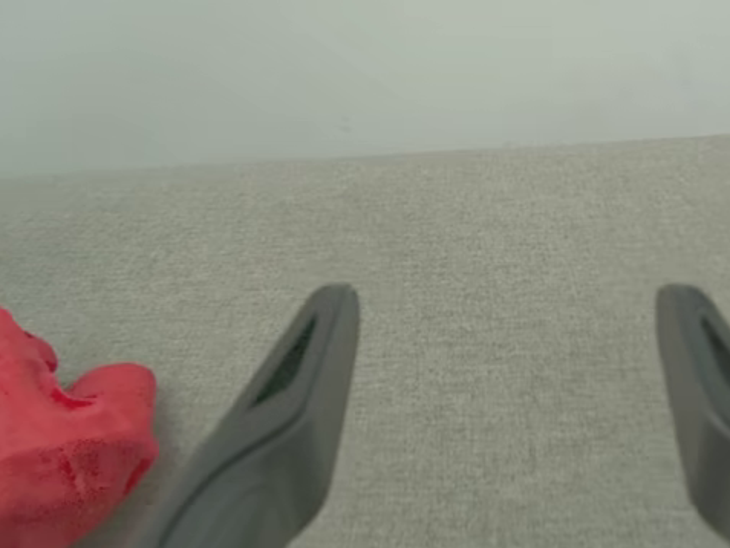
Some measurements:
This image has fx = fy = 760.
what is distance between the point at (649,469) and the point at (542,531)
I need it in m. 0.037
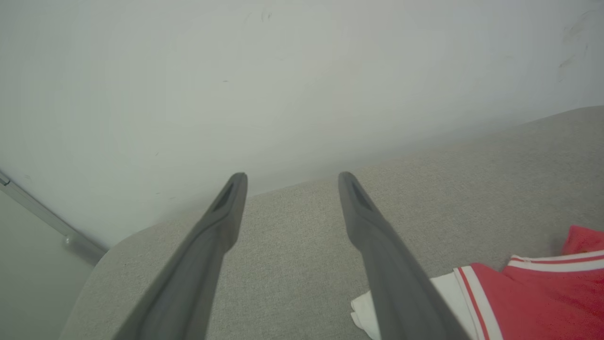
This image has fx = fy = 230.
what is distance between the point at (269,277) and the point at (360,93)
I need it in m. 0.421
